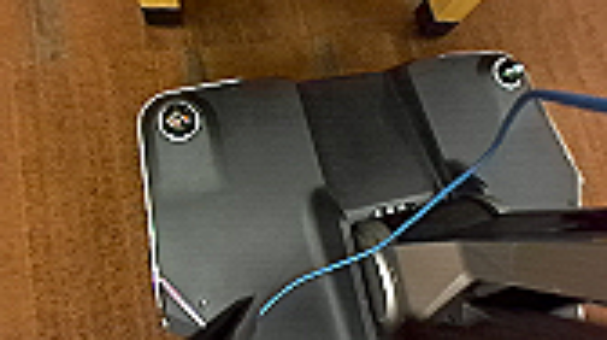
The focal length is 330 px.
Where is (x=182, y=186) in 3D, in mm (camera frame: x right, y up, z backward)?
(-156, -21, -423)

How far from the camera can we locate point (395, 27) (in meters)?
0.89

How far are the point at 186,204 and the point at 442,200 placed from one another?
1.055ft

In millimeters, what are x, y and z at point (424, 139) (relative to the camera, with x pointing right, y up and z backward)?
(193, 49, -522)

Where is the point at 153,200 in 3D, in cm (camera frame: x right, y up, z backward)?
(-18.9, -3.8, -41.3)

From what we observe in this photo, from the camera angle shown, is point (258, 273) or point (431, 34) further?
point (431, 34)

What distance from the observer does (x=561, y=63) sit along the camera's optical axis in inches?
38.94

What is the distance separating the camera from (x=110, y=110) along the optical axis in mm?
696

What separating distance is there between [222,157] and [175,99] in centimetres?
10.2

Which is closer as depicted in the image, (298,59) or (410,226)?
(410,226)

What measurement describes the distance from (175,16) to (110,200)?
1.392ft

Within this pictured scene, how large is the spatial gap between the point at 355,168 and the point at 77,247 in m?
0.56

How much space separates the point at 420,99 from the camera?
0.52 m

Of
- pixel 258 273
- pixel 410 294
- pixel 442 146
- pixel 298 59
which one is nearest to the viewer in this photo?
pixel 410 294

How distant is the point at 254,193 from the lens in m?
0.43

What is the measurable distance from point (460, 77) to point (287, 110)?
1.002 ft

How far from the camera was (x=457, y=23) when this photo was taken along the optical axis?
2.761 feet

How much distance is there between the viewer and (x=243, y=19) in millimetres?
802

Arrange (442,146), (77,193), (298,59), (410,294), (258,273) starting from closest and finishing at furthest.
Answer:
(410,294)
(258,273)
(442,146)
(77,193)
(298,59)

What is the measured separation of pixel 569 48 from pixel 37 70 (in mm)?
1419

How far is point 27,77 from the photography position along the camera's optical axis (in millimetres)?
679

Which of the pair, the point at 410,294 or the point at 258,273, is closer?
the point at 410,294

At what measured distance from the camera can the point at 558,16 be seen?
1022mm
